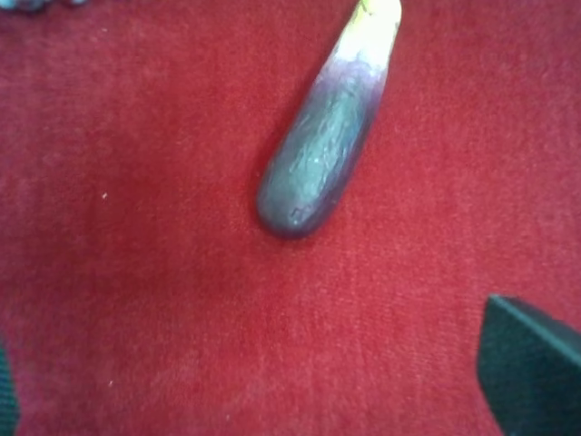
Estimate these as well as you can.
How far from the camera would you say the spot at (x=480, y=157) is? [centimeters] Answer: From the viewpoint of this photo, the spot at (x=480, y=157) is 31.6 centimeters away.
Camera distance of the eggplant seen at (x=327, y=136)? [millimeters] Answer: The eggplant seen at (x=327, y=136) is at a depth of 287 millimeters.
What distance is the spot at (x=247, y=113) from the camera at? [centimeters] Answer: The spot at (x=247, y=113) has a depth from the camera of 34.0 centimeters.
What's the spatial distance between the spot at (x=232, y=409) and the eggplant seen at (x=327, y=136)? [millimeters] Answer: As the crow flies, the spot at (x=232, y=409) to the eggplant seen at (x=327, y=136) is 159 millimeters.
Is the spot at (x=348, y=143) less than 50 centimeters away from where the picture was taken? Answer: Yes.
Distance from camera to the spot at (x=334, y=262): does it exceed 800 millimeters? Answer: No.
